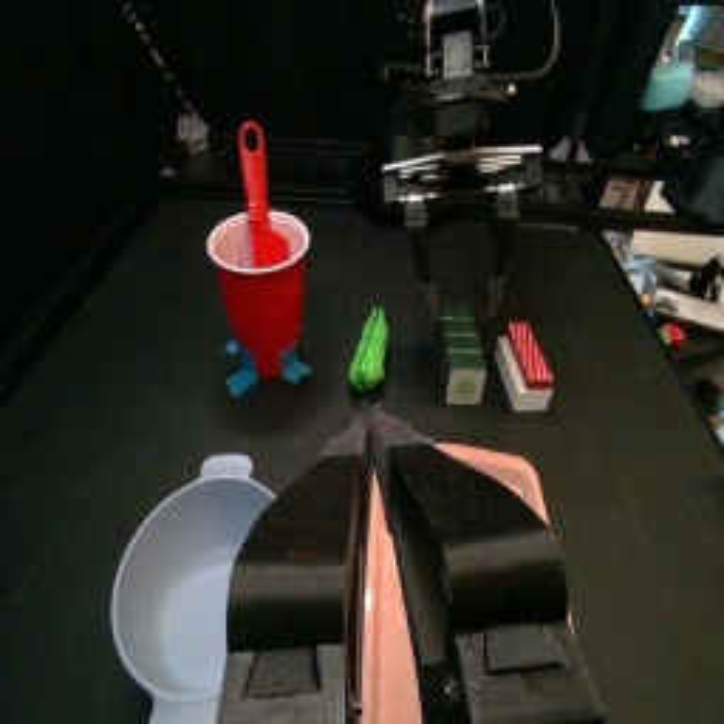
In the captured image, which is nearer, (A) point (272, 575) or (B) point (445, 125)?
(A) point (272, 575)

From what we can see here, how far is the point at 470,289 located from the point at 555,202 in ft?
0.800

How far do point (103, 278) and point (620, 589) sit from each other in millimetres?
672

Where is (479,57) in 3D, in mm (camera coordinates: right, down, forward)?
(96, -190, 363)

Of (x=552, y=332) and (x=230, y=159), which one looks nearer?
(x=552, y=332)

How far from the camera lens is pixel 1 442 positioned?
1.455 ft

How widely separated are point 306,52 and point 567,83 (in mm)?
513

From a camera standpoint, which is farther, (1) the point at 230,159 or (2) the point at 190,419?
(1) the point at 230,159

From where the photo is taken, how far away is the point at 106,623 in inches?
13.49

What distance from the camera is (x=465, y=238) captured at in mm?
699

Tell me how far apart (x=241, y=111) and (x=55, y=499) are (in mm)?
703

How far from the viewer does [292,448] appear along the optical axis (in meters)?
0.447

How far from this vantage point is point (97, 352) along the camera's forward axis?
1.719 ft

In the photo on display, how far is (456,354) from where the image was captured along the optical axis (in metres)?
0.463

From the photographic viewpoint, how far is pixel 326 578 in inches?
2.43

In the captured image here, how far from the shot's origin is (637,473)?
0.435 m

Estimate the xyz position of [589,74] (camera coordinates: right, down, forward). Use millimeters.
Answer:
(432, -417, 839)

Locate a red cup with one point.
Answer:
(261, 275)
